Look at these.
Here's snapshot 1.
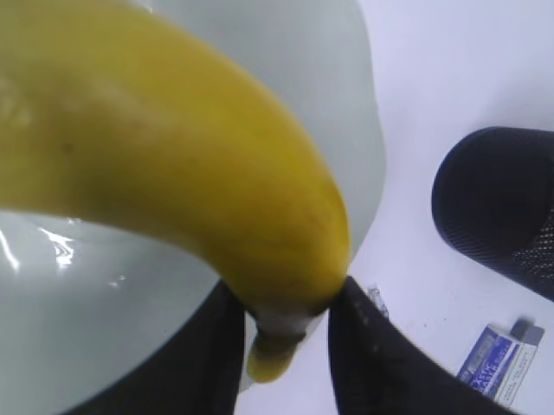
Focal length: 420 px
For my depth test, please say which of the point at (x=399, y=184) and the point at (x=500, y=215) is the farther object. the point at (x=399, y=184)
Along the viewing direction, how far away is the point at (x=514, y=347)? 27.0 cm
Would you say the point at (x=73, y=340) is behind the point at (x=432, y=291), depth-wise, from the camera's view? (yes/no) no
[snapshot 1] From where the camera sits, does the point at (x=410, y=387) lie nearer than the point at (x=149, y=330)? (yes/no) yes
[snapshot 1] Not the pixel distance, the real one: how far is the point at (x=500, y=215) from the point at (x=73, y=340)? 20.5 cm
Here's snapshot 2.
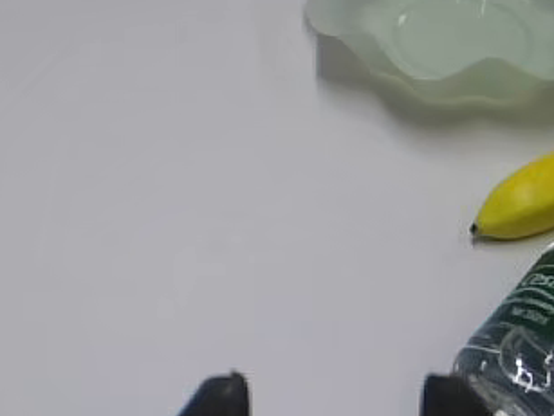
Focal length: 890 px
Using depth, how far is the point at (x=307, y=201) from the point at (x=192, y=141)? 8.1 cm
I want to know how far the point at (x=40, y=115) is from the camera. 53.2 cm
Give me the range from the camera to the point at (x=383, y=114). 52.9 cm
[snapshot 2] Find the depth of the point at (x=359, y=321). 42.7 cm
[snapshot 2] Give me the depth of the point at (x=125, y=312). 43.3 cm
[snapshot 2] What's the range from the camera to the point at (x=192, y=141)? 51.5 cm
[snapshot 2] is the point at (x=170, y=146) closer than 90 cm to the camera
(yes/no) yes
